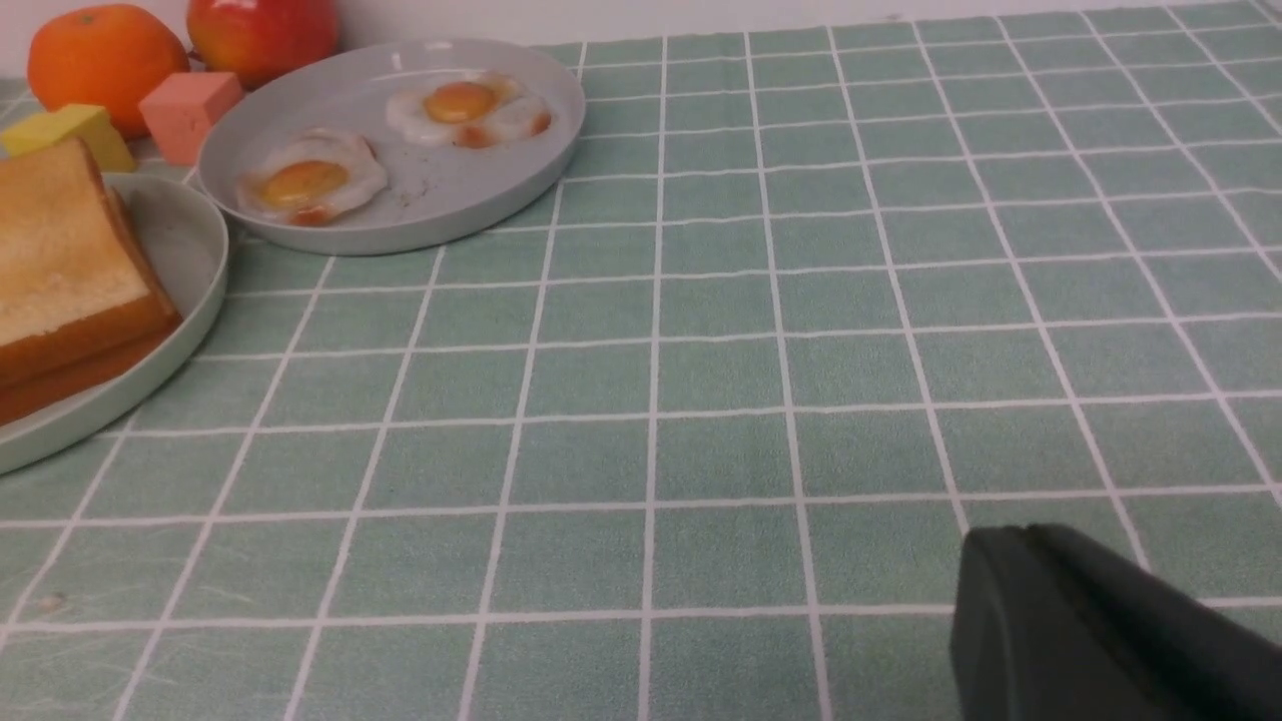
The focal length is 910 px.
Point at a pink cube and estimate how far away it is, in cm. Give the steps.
Position in the image: (193, 98)
Opposite edges: (157, 147), (211, 72)
Size in the image = √((211 - 157)² + (147 - 72)²) = 92 px
Actual size ≈ 4.7 cm
Depth = focal length · actual size / size in the image = 910 · 4.7 / 92 = 46.5 cm
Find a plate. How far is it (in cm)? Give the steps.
Position in the image: (456, 188)
Opposite edges: (200, 179), (583, 117)
Size in the image = √((583 - 200)² + (179 - 117)²) = 388 px
Actual size ≈ 18.2 cm
Depth = focal length · actual size / size in the image = 910 · 18.2 / 388 = 42.7 cm
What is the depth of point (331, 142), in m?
0.461
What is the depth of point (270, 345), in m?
0.362
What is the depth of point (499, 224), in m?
0.414
